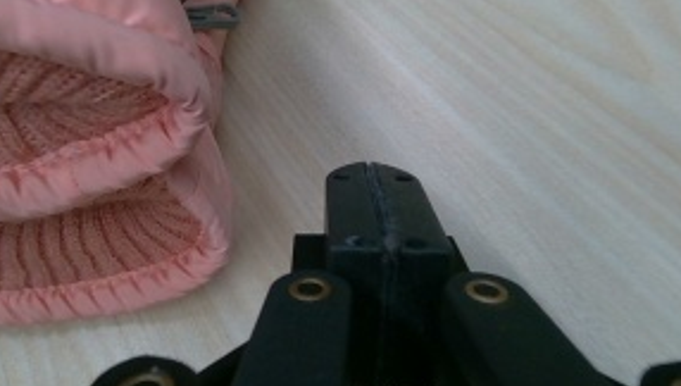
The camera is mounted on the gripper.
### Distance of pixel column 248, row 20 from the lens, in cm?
Around 17 cm.

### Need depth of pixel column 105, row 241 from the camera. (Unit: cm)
Around 13 cm.

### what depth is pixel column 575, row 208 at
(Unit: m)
Around 0.13 m.

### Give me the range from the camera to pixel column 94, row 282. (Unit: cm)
Around 13 cm.

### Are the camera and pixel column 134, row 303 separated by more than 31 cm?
No.

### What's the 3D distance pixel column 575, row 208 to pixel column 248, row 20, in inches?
Around 4 in.

